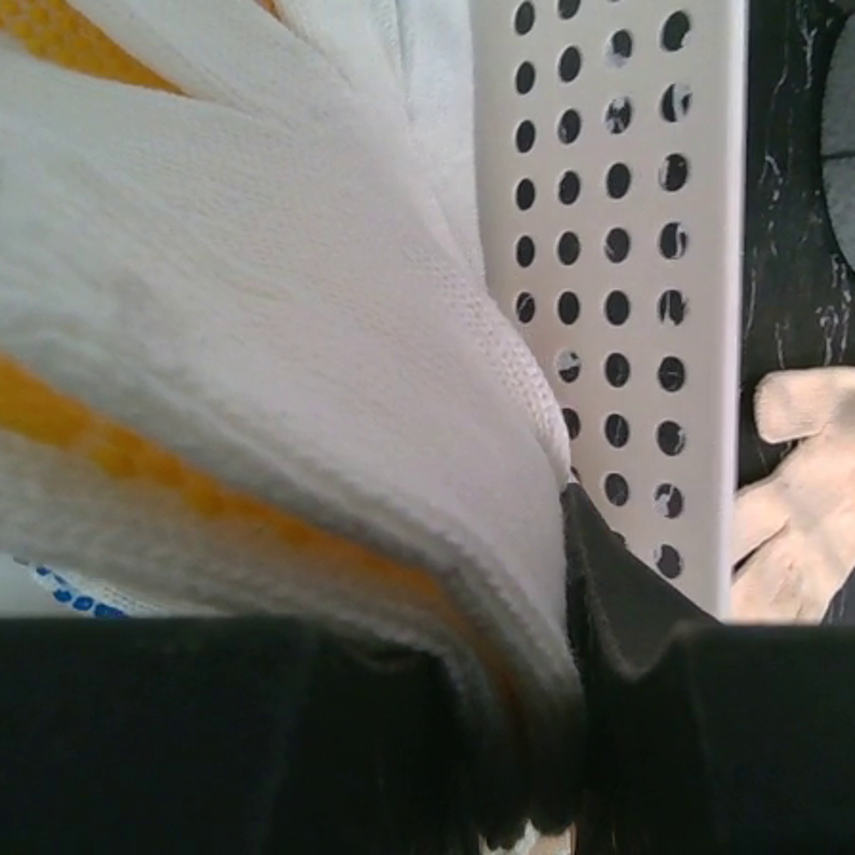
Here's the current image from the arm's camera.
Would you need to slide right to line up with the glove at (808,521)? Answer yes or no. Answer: yes
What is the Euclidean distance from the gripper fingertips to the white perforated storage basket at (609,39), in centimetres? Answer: 10.6
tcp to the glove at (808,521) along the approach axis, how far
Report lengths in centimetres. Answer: 10.7
